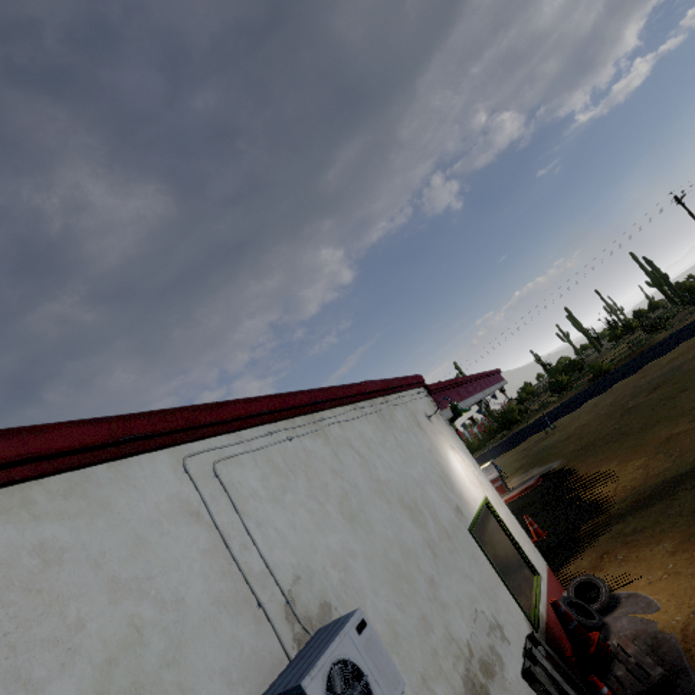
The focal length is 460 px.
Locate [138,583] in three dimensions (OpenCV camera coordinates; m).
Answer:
(-1.10, 1.26, 2.33)

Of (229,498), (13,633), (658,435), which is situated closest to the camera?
(13,633)

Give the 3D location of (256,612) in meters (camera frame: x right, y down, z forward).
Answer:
(-0.57, 1.68, 2.76)

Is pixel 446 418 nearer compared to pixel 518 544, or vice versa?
pixel 518 544

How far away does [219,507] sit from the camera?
309 centimetres

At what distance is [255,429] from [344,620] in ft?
5.74

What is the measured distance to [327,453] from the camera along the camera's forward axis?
184 inches

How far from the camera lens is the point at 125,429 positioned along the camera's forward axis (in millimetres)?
2814

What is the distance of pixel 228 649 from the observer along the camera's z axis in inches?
96.8

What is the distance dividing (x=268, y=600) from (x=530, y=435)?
29417mm

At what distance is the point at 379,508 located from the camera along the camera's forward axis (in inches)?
188

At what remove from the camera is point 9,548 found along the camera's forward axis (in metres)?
2.00

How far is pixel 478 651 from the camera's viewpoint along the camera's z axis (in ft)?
14.7

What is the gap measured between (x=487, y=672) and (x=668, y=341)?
3183 cm

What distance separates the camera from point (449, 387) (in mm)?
10792

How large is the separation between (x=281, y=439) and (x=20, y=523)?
2.28 meters

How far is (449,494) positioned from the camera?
6620 mm

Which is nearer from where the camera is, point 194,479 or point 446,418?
point 194,479

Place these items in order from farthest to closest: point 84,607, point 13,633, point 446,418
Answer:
point 446,418
point 84,607
point 13,633

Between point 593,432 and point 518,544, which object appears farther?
point 593,432

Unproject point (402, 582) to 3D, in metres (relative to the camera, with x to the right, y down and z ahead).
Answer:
(0.52, 2.26, 4.21)

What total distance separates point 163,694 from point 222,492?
1.29 meters

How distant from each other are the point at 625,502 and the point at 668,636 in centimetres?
572
